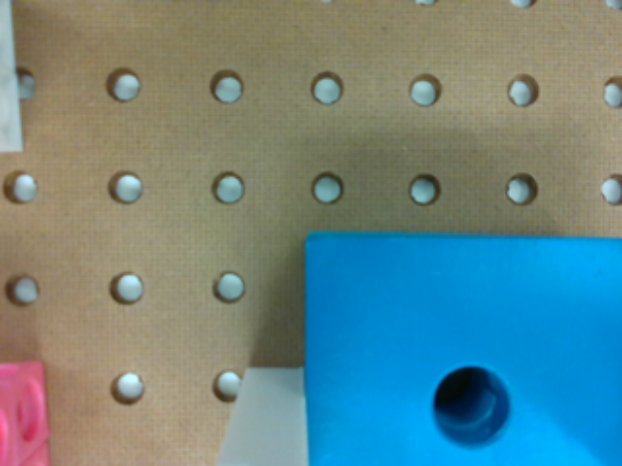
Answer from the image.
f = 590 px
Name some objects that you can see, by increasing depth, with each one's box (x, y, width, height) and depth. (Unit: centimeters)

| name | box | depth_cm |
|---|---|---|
| blue plastic block | [305, 233, 317, 233] | 11.9 |
| pink plastic block | [0, 361, 49, 105] | 13.4 |
| white plastic piece | [0, 0, 23, 153] | 13.8 |
| white plastic piece | [14, 278, 25, 27] | 14.6 |
| white plastic piece | [12, 175, 25, 27] | 14.6 |
| white plastic piece | [115, 175, 27, 29] | 14.7 |
| white plastic piece | [117, 274, 27, 29] | 14.7 |
| white plastic piece | [117, 373, 27, 29] | 14.7 |
| white plastic piece | [216, 78, 27, 25] | 14.8 |
| white plastic piece | [216, 175, 27, 29] | 14.8 |
| white plastic piece | [218, 371, 23, 29] | 14.8 |
| white plastic piece | [218, 272, 27, 29] | 14.9 |
| white plastic piece | [313, 78, 29, 27] | 14.9 |
| white plastic piece | [315, 175, 27, 29] | 15.0 |
| white plastic piece | [509, 82, 24, 25] | 15.2 |

